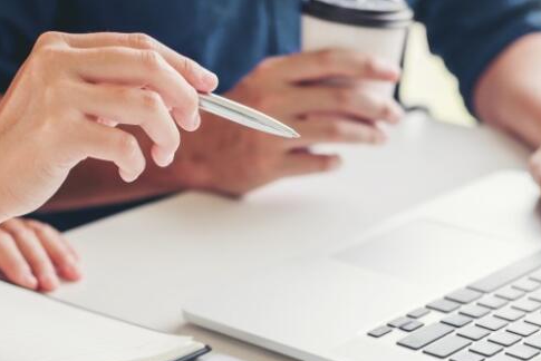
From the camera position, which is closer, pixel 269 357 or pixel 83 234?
pixel 269 357

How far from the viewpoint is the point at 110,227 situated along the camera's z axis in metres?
1.14

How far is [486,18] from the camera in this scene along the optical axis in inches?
61.3

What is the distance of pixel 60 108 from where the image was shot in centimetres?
73

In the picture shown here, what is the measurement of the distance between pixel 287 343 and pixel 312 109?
0.34 metres

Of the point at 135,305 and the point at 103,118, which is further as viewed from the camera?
the point at 135,305

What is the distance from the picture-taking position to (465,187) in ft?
4.00

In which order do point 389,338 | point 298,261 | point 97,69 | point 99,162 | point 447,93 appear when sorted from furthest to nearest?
1. point 447,93
2. point 99,162
3. point 298,261
4. point 389,338
5. point 97,69

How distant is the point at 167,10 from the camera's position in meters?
1.45

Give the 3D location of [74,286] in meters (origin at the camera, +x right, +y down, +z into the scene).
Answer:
(-0.16, 0.09, 1.02)

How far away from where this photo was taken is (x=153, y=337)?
0.87m

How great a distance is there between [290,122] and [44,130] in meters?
0.47

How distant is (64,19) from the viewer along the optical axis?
4.80 ft

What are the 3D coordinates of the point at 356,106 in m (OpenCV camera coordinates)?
(0.08, -0.07, 1.14)

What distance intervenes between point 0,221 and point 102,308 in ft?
0.74

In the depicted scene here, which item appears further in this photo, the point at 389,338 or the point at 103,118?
the point at 389,338

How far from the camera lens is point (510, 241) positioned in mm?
1084

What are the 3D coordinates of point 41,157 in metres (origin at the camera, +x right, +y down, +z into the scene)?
(-0.14, -0.01, 0.74)

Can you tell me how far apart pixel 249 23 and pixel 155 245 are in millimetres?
480

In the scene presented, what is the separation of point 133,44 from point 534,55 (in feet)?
2.73

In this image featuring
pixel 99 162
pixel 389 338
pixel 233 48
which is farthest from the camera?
pixel 233 48

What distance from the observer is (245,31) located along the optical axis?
1.51 metres

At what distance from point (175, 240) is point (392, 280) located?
0.75ft
